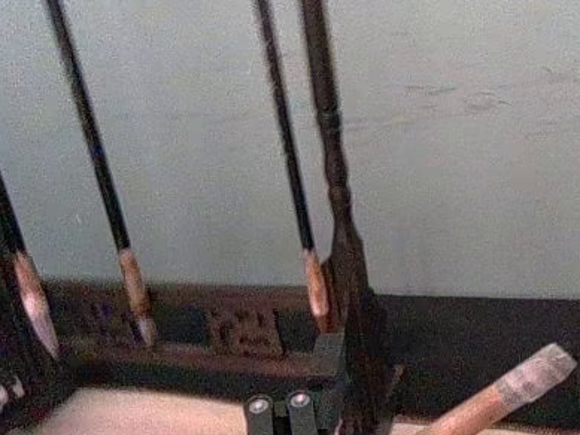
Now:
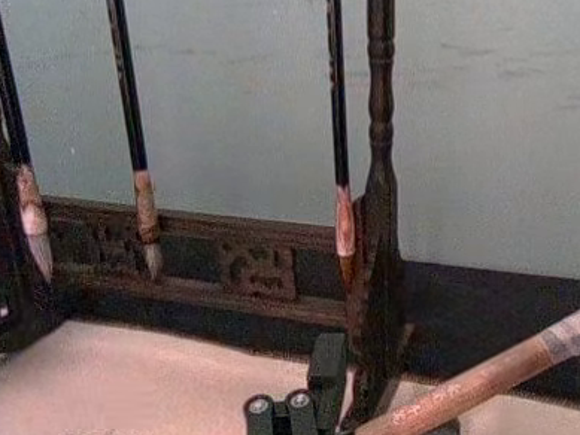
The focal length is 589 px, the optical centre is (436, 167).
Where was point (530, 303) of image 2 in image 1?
[520, 329]
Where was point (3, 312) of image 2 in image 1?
[16, 388]
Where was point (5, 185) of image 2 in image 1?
[5, 274]
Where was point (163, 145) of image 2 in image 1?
[160, 205]
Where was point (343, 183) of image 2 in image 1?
[309, 247]
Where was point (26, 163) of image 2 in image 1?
[21, 250]
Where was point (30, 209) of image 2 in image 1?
[30, 293]
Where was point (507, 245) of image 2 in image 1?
[496, 271]
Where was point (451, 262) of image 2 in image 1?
[444, 293]
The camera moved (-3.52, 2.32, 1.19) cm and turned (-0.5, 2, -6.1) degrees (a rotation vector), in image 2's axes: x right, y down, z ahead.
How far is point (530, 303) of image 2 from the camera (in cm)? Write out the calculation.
Same point in image 1: (520, 329)
Lens distortion: small
With the camera's turn undone = (520, 329) rotated by (0.5, -2, 6.1) degrees = (482, 330)
Parallax in x = 482 - 530 = -48 px
Pixels from centre = 482 - 436 = 46 px
Depth = (focal length * move right - pixels from centre * move ahead) / parallax = (589 * (-3.52) - 46 * 1.19) / (-48) = (-2073.28 - 54.74) / (-48) = -2128.02 / (-48) = 44.3 cm
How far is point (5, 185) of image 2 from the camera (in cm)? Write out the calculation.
Same point in image 1: (5, 274)
Lens distortion: too large to triangulate
Depth: about 35.7 cm
